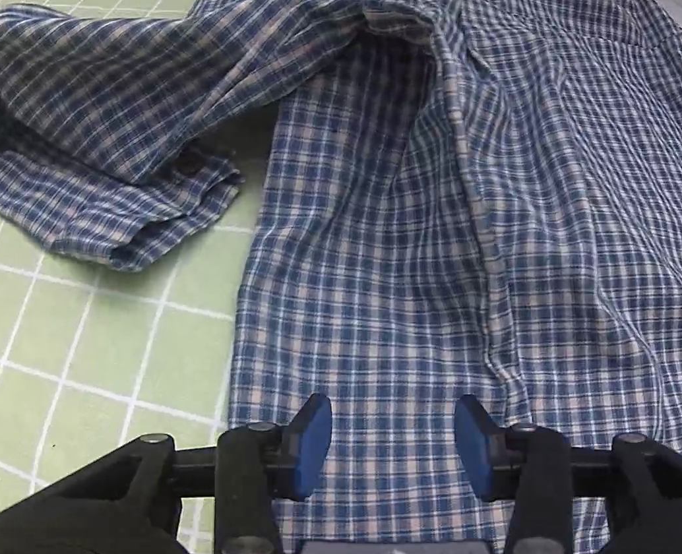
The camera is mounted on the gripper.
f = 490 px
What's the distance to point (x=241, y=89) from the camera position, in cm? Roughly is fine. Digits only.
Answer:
22
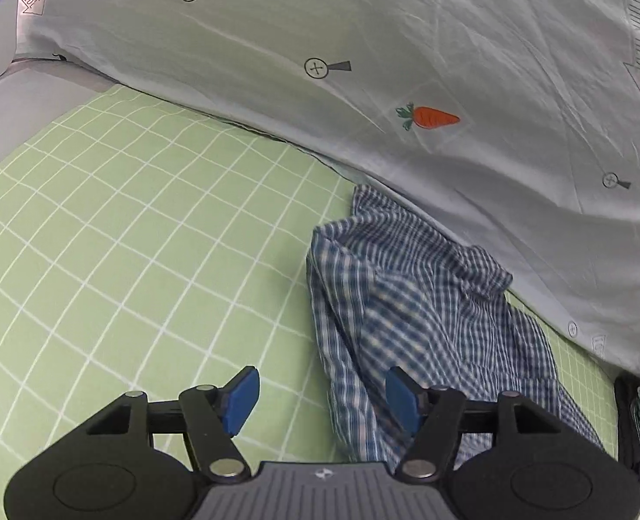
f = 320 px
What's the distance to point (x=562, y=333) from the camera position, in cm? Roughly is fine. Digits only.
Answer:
42
